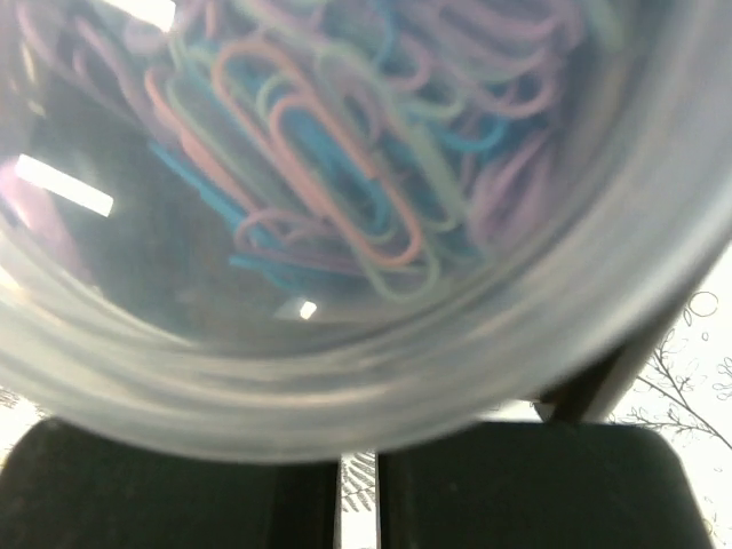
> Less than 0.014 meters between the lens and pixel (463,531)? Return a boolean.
False
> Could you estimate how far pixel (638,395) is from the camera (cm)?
16.4 centimeters.
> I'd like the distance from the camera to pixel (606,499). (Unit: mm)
31 millimeters.
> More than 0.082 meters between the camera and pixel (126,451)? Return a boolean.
False
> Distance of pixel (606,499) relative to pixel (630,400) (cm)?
16.0 centimeters.
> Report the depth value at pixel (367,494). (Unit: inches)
7.6 inches.
